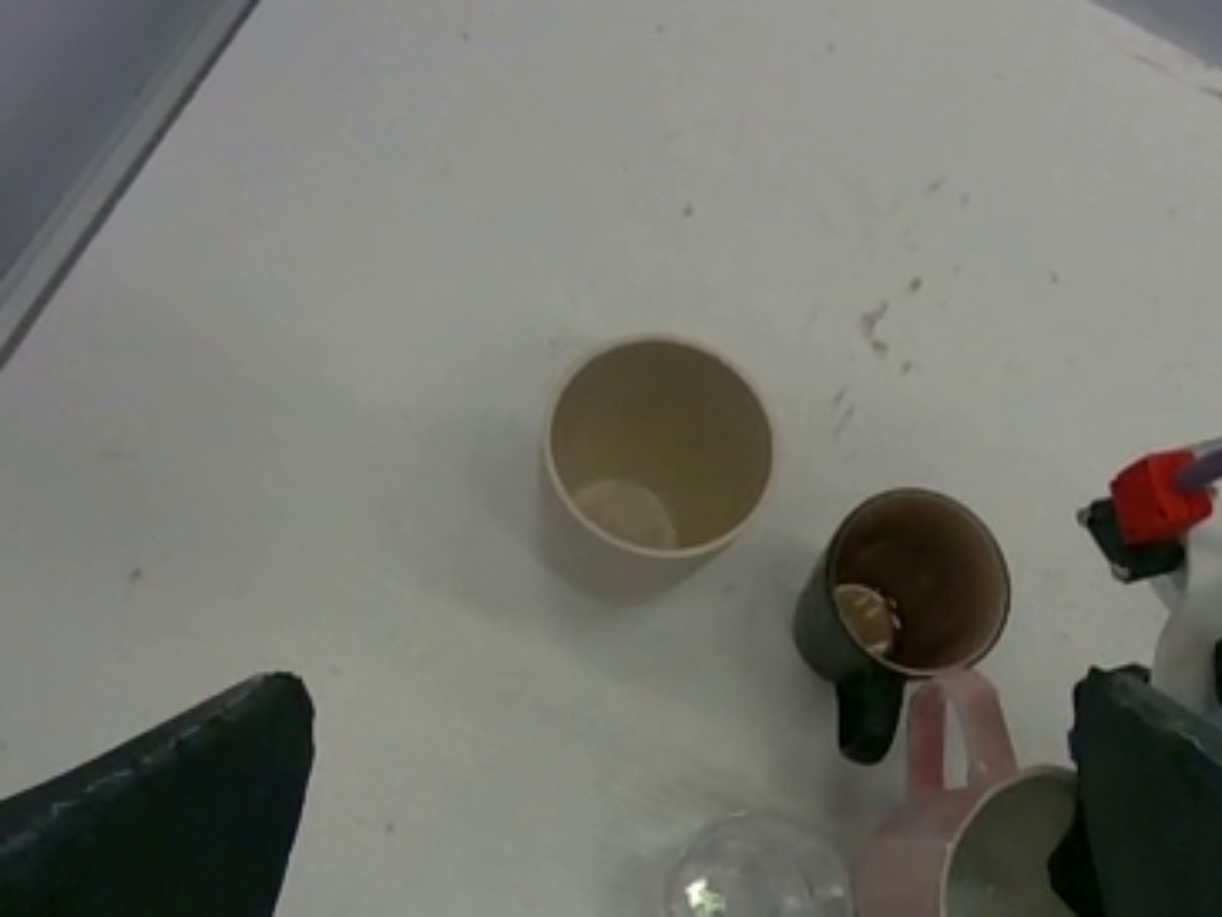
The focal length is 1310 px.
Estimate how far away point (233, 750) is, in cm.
13.0
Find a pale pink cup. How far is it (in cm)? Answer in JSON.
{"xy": [958, 834], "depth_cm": 39.1}
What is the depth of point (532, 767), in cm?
49.0
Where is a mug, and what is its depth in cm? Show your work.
Pixel: (908, 589)
Edges: (824, 677), (981, 520)
Size in pixels = sqrt((981 - 824)^2 + (677 - 520)^2) = 222 px
True size ≈ 8.4 cm
Depth = focal length * true size / size in pixels = 1310 * 8.4 / 222 = 49.6 cm
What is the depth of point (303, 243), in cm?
53.0
